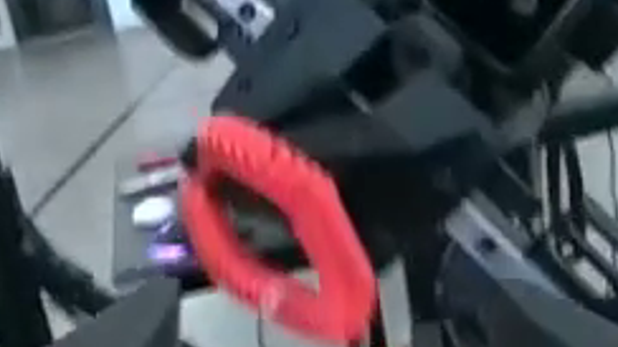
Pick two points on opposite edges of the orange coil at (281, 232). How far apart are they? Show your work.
True size ≈ 3.3 cm
Edges: (235, 295), (325, 176)
Apparent size = √((325 − 235)² + (295 − 176)²) = 149 px
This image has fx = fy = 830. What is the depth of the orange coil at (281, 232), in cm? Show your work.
Depth = focal length × true size ÷ apparent size = 830 × 3.3 ÷ 149 = 18.4 cm
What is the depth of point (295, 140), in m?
0.219
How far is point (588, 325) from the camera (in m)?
0.088
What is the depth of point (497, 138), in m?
0.215
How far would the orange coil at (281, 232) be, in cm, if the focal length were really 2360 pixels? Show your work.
Depth = focal length × true size ÷ apparent size = 2360 × 3.3 ÷ 149 = 52.3 cm
